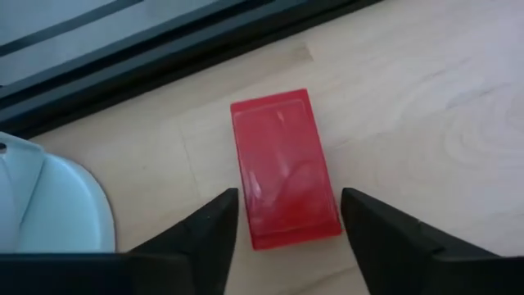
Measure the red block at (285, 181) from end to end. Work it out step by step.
Actual size: about 6.0 cm
Edge pixels: (268, 97), (297, 241)
Size in the image = sqrt((297 - 268)^2 + (241 - 97)^2) = 147 px
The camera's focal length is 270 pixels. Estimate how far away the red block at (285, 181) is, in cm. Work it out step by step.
Depth = focal length * actual size / size in the image = 270 * 6.0 / 147 = 11.0 cm
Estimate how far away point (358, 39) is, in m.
0.133
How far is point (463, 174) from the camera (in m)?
0.110
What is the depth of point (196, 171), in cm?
12.5
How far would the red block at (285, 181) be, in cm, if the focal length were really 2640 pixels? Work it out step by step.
Depth = focal length * actual size / size in the image = 2640 * 6.0 / 147 = 107.8 cm
